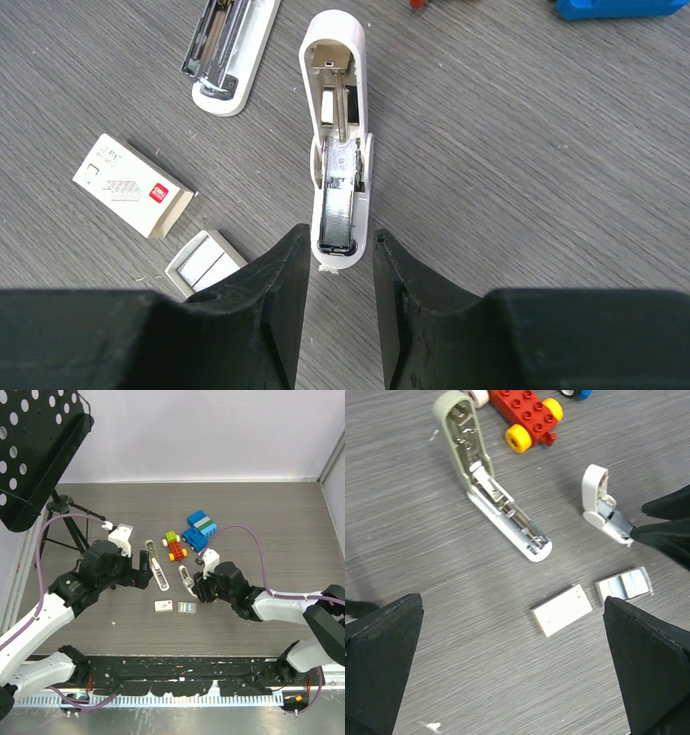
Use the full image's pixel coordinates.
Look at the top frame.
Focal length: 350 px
Looking at pixel (134, 75) and the worktop located at (529, 162), the camera sits closer to the worktop located at (529, 162).
Pixel (478, 78) appears at a camera distance of 179 millimetres.
A straight line from the worktop located at (529, 162) to the staples located at (203, 261) would be 170 millimetres long.
